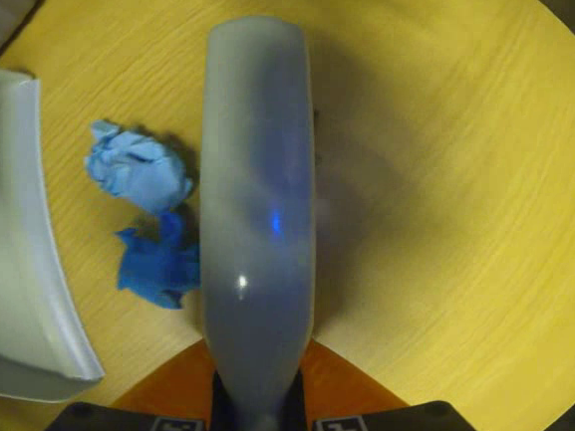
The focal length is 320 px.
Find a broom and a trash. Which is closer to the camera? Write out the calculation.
Broom: pixel (255, 211), depth ≈ 8.8 cm
Trash: pixel (157, 265), depth ≈ 11.9 cm
Compare the depths: 8.8 < 11.9
Answer: broom
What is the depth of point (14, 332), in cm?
14.8
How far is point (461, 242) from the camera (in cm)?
12.3
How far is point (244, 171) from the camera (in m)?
0.089
